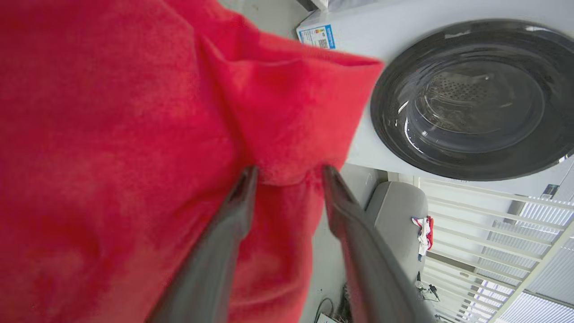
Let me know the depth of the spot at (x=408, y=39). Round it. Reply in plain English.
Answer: 45 cm or so.
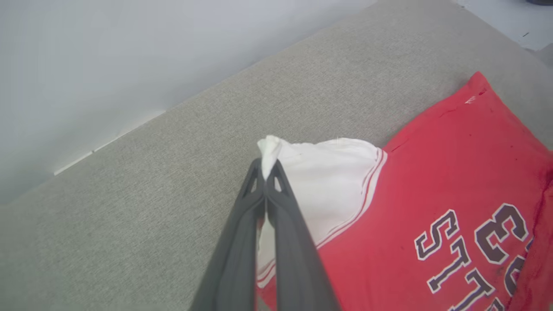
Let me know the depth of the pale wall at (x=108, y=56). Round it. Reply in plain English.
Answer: 32 cm or so.
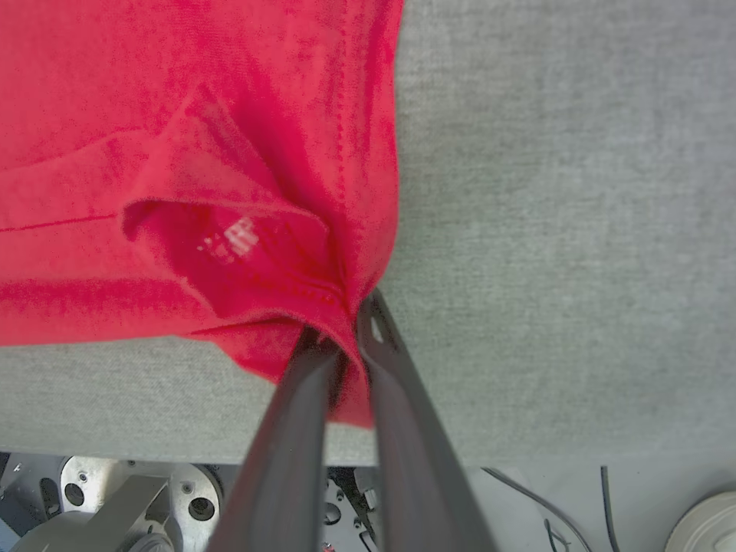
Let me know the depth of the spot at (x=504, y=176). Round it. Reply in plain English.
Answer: 10 cm or so.
